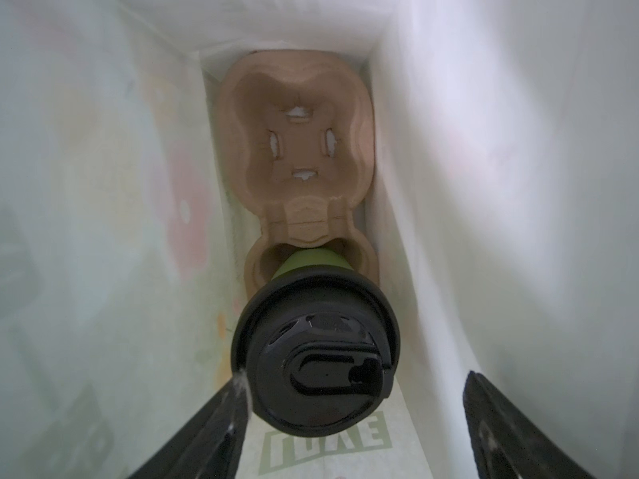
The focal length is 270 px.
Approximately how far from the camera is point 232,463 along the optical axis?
3.50 inches

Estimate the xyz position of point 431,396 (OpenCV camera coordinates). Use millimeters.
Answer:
(70, 91, 160)

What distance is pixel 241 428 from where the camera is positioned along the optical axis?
95mm

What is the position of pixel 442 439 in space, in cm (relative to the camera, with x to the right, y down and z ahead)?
(7.4, 11.2, 15.4)

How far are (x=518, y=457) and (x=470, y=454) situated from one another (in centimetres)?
1.1

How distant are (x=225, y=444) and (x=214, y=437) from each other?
1.0 cm

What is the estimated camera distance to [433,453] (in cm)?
16.5

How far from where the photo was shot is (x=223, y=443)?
84 millimetres

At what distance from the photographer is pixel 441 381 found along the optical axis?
0.147m

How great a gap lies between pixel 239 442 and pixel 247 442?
0.346ft

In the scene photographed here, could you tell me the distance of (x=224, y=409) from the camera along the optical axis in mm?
83

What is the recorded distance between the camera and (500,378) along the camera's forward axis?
4.00 inches

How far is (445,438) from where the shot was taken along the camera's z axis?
0.079m
